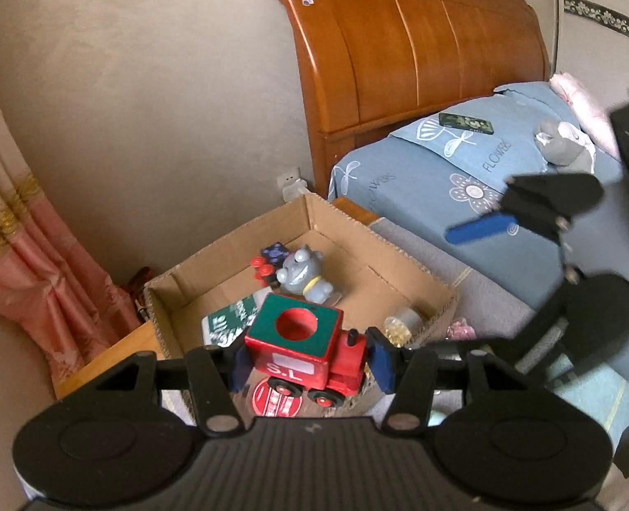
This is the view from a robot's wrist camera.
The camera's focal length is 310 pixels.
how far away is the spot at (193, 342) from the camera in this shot 13.0 inches.
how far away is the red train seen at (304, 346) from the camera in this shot 4.6 inches.
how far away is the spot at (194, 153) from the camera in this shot 30.4 inches.
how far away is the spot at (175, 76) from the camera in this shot 24.4 inches.
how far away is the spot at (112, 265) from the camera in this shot 31.1 inches.
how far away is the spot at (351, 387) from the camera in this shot 4.9 inches.
